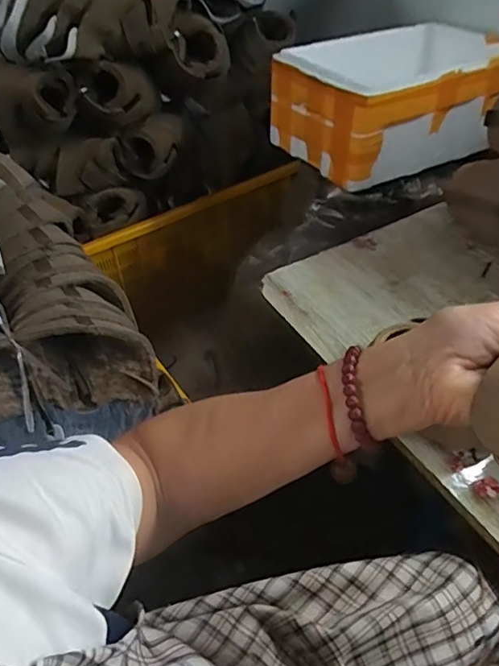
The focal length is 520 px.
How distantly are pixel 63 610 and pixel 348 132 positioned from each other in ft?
2.701

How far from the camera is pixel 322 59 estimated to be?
3.452 ft

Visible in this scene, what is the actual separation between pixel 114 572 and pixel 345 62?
1.084m

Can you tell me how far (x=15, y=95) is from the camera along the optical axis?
3.462ft

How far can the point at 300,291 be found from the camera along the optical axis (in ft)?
2.594

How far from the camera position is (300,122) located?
997mm

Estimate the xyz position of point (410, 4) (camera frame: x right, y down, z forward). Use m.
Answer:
(0.478, -0.983, 1.612)

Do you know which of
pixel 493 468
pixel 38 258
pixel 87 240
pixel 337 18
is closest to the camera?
pixel 493 468

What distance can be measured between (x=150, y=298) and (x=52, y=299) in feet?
2.769

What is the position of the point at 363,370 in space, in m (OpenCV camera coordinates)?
(0.069, 0.023, 0.322)

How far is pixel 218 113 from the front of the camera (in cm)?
132.9

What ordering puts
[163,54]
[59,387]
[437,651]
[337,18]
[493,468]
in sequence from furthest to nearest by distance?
[337,18] → [163,54] → [59,387] → [493,468] → [437,651]

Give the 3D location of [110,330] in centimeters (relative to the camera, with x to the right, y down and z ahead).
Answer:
(-18.0, -0.3, 66.8)

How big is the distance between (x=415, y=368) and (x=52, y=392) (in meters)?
0.455

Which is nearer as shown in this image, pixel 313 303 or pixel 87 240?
pixel 313 303

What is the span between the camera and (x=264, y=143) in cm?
142.0

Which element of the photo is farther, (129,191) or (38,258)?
(129,191)

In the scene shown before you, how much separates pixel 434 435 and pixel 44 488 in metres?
0.468

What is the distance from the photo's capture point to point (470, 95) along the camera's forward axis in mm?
935

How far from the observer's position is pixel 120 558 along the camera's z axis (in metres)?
0.292

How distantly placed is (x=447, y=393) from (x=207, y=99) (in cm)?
118.1

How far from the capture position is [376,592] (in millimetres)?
489

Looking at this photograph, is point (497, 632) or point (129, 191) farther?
point (129, 191)
